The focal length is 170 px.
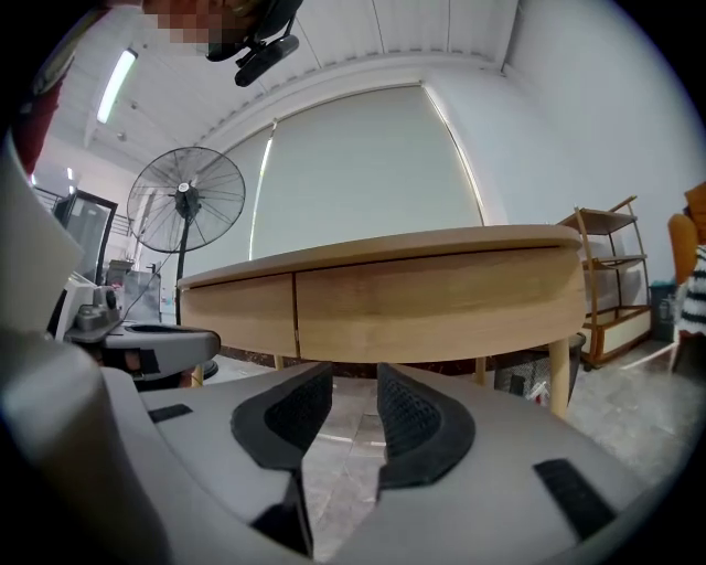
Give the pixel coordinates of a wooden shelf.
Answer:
(603, 222)

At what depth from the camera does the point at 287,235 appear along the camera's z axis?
1.171 meters

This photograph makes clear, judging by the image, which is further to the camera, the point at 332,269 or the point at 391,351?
the point at 332,269

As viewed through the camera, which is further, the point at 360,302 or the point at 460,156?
the point at 460,156

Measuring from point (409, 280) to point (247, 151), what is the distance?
2459 millimetres

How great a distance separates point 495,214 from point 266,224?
63.42 inches

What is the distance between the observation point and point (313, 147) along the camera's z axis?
123.1 cm

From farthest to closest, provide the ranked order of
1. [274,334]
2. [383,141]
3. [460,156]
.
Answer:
[383,141] → [460,156] → [274,334]

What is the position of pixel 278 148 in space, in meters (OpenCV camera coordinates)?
(-0.782, -1.361, 1.353)

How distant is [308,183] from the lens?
118.4 centimetres

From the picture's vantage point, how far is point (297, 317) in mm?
218

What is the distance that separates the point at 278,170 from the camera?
4.251ft

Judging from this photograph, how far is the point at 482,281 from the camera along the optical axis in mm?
159

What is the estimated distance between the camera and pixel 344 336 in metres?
0.196

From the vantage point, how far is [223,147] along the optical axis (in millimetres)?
1596

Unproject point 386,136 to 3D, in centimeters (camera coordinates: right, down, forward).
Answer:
(25.1, -115.7, 107.3)

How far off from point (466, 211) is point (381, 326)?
108.3cm

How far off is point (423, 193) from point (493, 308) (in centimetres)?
104.5
